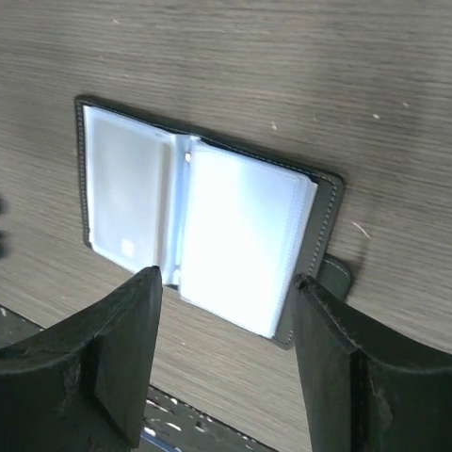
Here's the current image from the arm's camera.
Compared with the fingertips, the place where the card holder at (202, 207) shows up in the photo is higher.
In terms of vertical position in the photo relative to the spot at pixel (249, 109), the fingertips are further down.
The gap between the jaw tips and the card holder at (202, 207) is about 0.07 meters.
